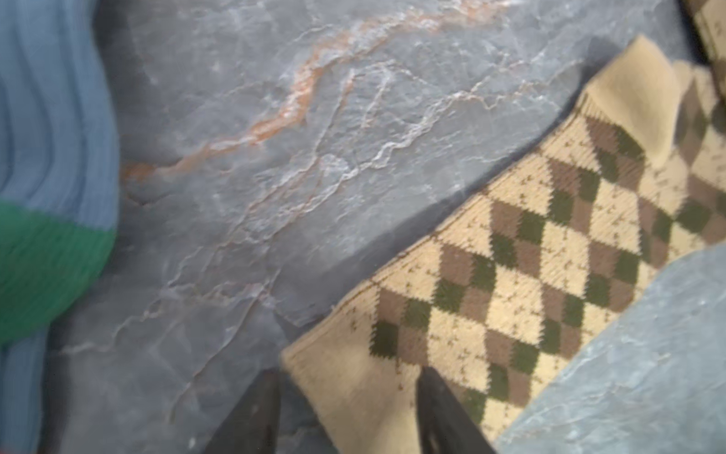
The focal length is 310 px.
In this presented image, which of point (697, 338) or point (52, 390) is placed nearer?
point (52, 390)

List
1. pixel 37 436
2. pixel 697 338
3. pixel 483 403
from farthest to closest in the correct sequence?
1. pixel 697 338
2. pixel 483 403
3. pixel 37 436

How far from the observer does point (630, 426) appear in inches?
5.70

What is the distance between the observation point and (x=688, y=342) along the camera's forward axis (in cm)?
15.4

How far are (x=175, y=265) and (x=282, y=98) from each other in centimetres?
6.2

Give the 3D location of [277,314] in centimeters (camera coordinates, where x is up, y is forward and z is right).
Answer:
(-2.7, 10.3, -2.9)

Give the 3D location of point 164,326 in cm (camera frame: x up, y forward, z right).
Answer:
(-2.9, 9.3, -6.2)

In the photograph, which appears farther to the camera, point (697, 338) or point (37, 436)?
point (697, 338)

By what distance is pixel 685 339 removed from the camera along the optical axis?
154mm

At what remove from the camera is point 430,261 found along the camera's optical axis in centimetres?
11.3

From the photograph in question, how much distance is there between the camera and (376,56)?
0.364ft

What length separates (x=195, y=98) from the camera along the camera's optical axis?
9.4 cm

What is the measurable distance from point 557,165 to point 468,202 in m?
0.040

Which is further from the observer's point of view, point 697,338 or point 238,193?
point 697,338

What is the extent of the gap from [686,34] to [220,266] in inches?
8.94

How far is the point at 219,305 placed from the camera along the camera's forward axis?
9.8 cm

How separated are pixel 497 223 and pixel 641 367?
95 millimetres

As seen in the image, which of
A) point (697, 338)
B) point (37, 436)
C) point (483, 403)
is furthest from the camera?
point (697, 338)

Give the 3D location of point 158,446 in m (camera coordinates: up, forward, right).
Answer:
(-0.063, 0.094, -0.064)

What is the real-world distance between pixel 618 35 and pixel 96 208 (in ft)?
0.681

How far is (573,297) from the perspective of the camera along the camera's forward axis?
0.131 meters

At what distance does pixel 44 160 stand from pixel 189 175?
34mm

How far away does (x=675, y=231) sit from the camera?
147mm
